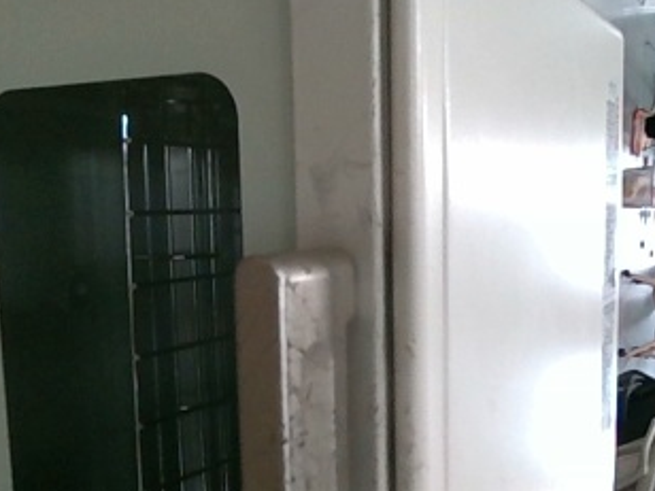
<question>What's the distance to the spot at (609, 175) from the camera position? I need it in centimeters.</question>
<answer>31.7 centimeters</answer>
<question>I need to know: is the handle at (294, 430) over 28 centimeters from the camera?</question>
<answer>No</answer>
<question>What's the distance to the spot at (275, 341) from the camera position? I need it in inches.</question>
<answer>6.3 inches</answer>
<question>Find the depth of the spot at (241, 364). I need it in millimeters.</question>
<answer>164 millimeters</answer>
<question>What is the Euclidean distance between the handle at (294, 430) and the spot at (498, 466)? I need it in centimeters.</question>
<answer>7.9 centimeters</answer>
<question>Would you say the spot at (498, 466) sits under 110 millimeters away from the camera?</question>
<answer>No</answer>
